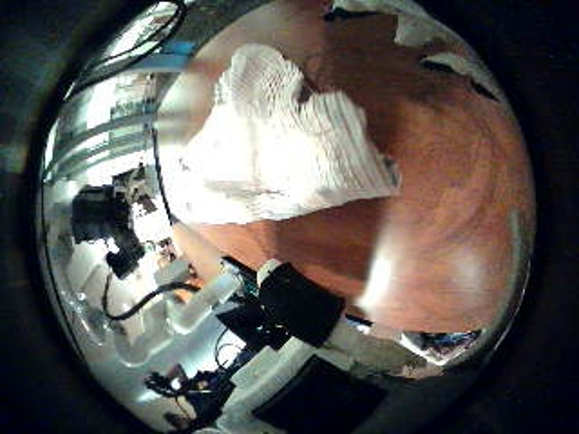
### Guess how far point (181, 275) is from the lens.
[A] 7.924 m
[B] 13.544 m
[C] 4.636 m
C

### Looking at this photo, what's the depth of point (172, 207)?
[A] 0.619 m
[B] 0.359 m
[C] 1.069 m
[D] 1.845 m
A

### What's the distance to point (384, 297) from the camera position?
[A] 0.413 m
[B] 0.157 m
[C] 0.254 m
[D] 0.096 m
B

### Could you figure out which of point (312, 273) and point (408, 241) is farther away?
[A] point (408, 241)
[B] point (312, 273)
B

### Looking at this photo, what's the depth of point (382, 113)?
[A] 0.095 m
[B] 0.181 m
A

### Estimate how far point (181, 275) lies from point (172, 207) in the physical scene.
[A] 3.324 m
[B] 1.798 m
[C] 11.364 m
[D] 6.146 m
D

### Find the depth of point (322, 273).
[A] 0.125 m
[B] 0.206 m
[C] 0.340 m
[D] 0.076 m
B

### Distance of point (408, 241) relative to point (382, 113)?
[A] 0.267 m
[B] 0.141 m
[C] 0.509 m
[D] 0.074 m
B

